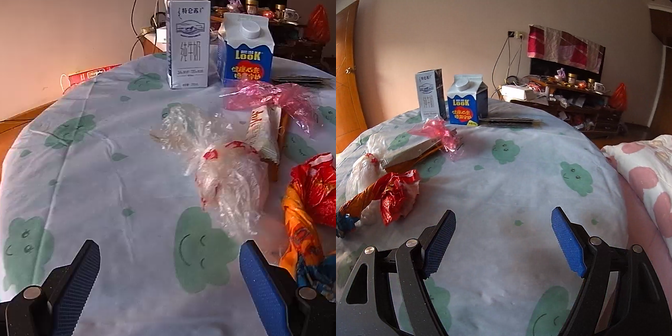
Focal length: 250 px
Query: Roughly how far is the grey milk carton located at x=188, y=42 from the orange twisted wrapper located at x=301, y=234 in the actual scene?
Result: 27.7 centimetres.
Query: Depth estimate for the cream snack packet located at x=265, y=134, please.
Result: 21.3 centimetres.
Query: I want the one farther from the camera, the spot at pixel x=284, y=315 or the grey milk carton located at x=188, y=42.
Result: The grey milk carton located at x=188, y=42.
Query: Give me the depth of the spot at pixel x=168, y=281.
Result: 14.0 centimetres.
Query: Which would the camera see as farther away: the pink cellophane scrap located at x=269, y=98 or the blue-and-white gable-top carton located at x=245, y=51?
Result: The blue-and-white gable-top carton.
